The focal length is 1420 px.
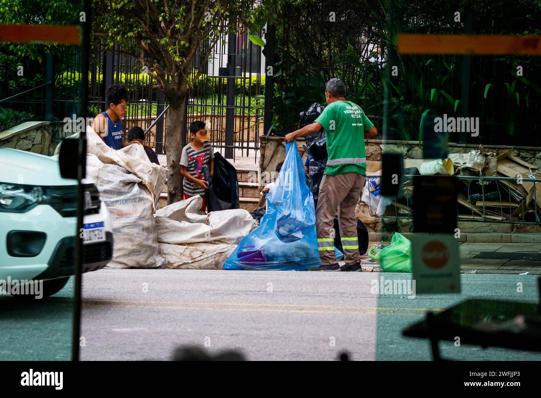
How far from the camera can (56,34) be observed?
5.29 metres

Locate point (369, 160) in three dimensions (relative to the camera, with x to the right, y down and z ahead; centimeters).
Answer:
(143, -55, 2039)

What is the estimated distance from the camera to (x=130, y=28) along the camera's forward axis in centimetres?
1884

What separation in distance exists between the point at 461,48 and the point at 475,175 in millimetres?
588

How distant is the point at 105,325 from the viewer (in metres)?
9.88

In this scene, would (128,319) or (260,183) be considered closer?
(128,319)

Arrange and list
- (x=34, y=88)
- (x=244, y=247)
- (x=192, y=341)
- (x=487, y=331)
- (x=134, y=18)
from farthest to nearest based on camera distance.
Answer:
(x=134, y=18)
(x=244, y=247)
(x=192, y=341)
(x=34, y=88)
(x=487, y=331)

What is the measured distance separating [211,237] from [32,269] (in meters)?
6.94

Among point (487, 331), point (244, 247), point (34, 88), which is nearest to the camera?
point (487, 331)

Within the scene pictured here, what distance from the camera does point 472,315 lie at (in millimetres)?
4484

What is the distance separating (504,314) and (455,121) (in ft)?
2.26

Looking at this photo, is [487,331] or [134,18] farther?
[134,18]

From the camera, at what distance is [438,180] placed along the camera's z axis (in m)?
4.48

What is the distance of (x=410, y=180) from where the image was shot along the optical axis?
15.1 feet

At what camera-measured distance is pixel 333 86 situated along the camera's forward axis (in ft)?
47.5

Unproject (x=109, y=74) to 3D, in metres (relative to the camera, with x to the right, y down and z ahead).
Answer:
(-3.39, -2.62, 29.72)

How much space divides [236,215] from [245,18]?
4517 mm

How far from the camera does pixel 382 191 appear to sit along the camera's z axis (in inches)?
190

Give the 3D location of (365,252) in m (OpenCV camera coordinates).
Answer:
(1.10, 0.62, 16.41)

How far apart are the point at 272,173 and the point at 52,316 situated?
1258 cm

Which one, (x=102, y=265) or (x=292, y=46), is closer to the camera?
(x=102, y=265)

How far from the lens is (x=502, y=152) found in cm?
529

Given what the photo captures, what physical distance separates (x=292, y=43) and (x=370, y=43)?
125cm
